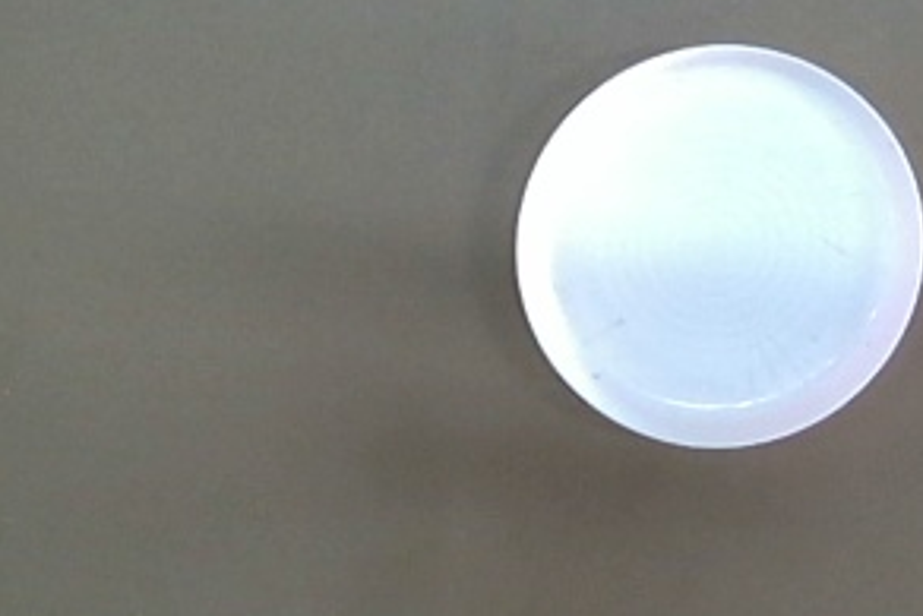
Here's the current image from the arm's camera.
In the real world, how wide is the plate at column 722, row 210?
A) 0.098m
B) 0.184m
B)
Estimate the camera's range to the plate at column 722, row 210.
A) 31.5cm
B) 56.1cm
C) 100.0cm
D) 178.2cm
B)
